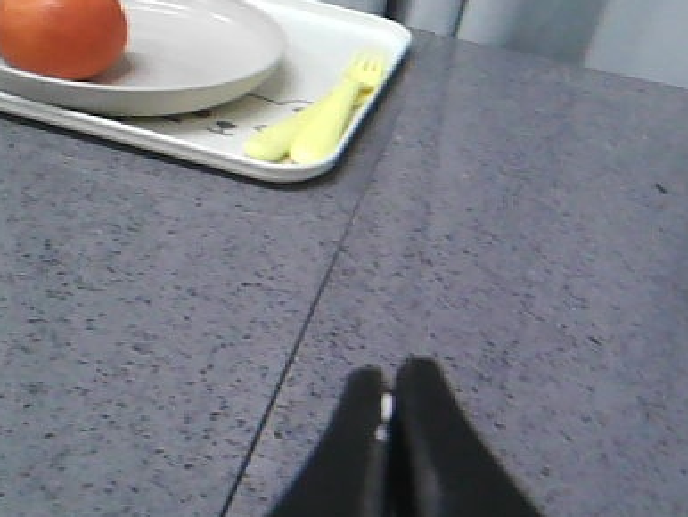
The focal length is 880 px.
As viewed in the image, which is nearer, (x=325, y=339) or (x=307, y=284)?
(x=325, y=339)

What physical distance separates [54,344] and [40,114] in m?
0.178

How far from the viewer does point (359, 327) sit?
370 mm

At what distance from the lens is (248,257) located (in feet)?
1.322

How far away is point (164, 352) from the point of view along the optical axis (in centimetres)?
34.3

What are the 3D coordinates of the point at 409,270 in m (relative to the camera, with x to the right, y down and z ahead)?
(0.031, 0.005, 0.412)

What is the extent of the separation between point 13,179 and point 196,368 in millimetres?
163

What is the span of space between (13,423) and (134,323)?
63 mm

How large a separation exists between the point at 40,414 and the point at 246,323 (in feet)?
0.284

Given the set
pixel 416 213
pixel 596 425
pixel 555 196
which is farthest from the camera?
pixel 555 196

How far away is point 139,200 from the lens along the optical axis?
432 millimetres

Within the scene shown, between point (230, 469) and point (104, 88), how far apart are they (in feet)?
0.769

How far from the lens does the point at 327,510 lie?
0.081 m

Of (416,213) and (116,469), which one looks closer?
(116,469)

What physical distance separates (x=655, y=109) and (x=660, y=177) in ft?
0.372

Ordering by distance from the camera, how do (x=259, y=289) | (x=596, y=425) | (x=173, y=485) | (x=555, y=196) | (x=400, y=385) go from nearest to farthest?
(x=400, y=385) < (x=173, y=485) < (x=596, y=425) < (x=259, y=289) < (x=555, y=196)

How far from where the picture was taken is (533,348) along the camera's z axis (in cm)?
37.7

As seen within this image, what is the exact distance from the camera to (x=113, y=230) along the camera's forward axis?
1.334ft

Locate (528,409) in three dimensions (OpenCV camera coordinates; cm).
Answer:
(7.2, 5.8, 34.4)

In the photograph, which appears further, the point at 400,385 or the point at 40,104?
the point at 40,104

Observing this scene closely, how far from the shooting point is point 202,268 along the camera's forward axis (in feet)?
1.284

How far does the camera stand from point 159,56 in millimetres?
564

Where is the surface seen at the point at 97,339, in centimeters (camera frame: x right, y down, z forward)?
(-9.4, 3.0, 34.4)
